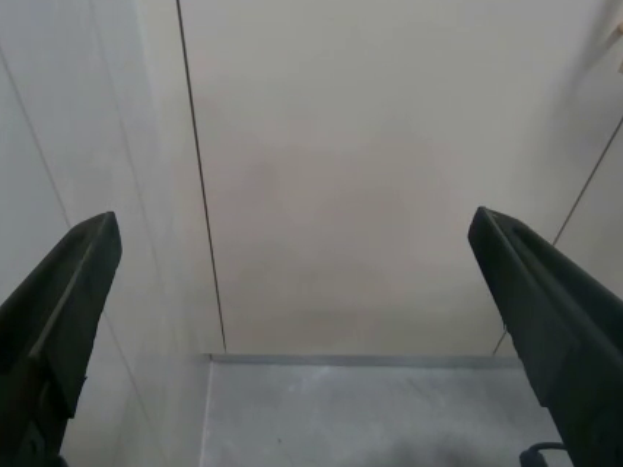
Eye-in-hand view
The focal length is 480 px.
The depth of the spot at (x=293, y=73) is 43 cm.
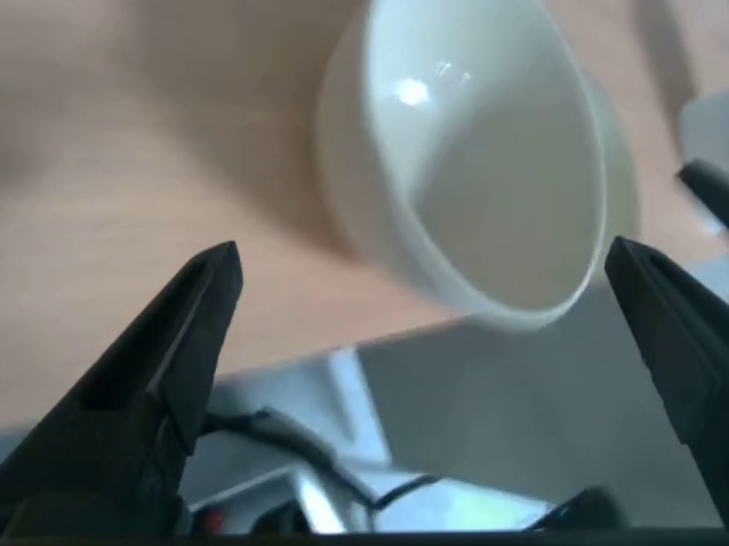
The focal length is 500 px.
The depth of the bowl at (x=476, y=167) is 23 cm.
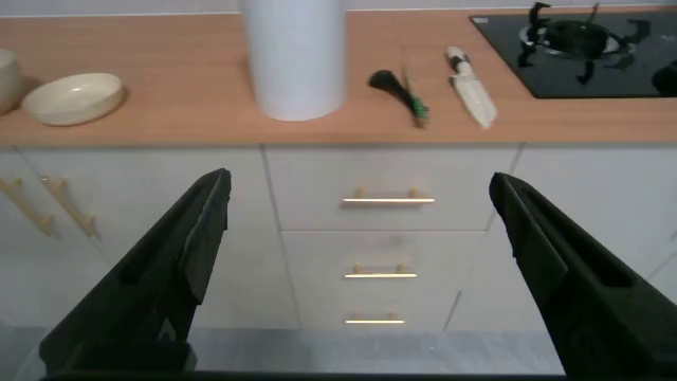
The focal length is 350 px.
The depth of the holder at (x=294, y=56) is 41 cm.
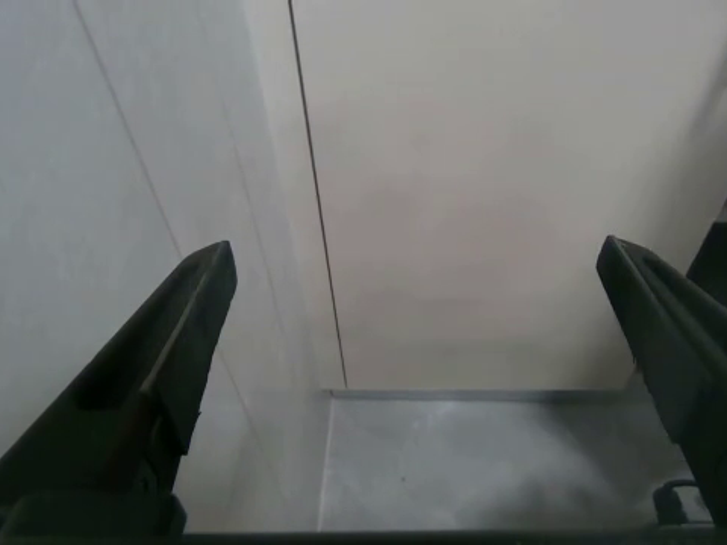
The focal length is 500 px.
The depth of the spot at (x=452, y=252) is 54 cm.
